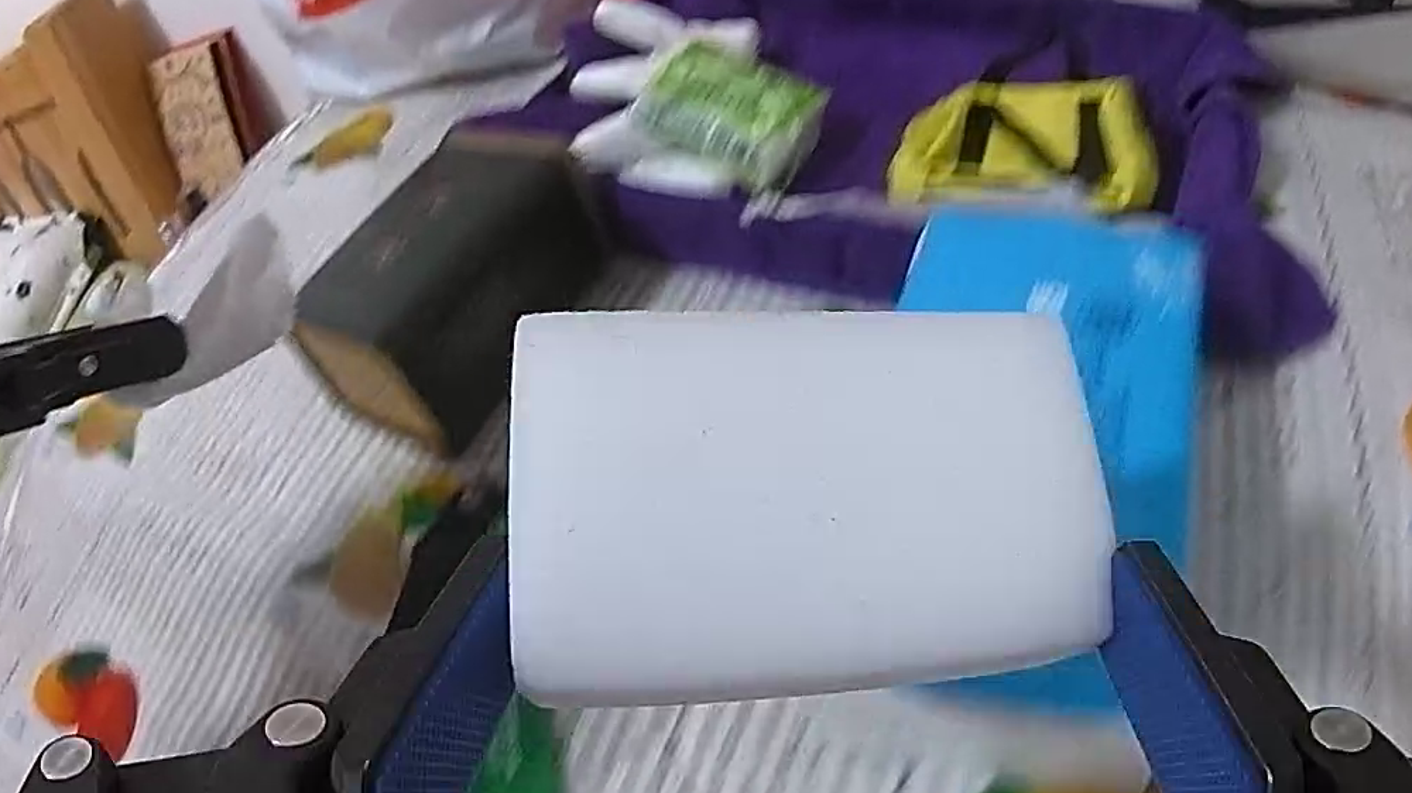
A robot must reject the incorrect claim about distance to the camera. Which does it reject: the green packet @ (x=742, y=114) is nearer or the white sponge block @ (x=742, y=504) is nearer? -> the green packet is nearer
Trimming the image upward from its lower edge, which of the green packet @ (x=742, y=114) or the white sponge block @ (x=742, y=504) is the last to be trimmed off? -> the green packet
